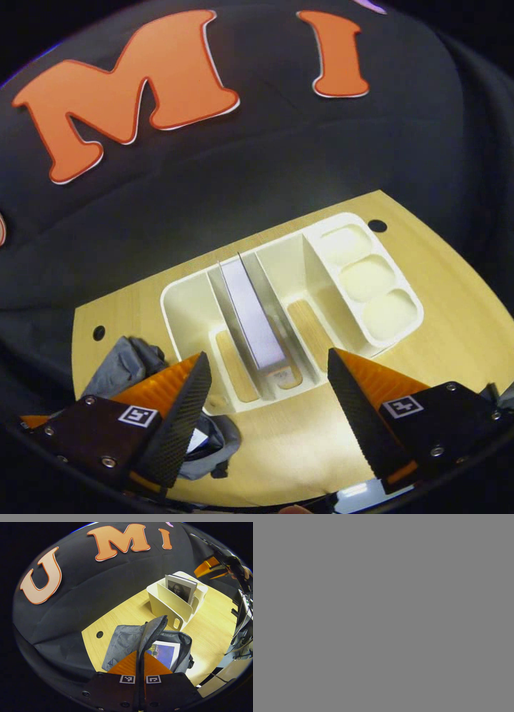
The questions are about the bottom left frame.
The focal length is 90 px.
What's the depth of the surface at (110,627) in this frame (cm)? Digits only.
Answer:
55.7
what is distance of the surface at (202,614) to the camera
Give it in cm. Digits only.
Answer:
37.0
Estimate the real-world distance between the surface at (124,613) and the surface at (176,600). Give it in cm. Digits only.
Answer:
36.2
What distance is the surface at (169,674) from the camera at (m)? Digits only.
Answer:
0.060
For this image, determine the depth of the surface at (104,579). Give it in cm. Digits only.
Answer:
43.7
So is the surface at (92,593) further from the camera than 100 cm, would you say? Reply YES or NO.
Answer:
NO
